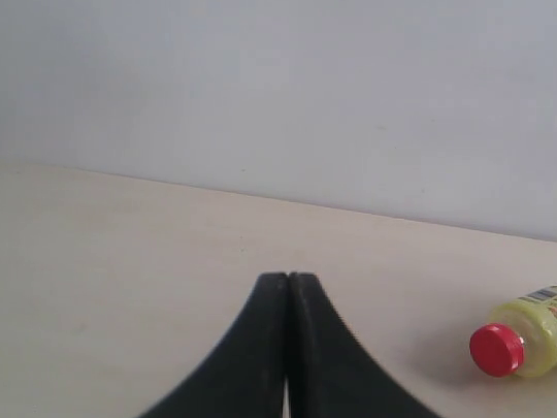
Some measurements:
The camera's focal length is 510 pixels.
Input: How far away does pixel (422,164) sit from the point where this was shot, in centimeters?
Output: approximately 67.0 centimeters
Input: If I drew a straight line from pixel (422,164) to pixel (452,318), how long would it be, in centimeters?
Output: approximately 22.5 centimeters
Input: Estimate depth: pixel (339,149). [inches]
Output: approximately 26.2 inches
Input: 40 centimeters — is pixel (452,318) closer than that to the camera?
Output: no
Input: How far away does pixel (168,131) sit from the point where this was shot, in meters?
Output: approximately 0.670 meters
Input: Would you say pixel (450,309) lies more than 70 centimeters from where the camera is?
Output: no
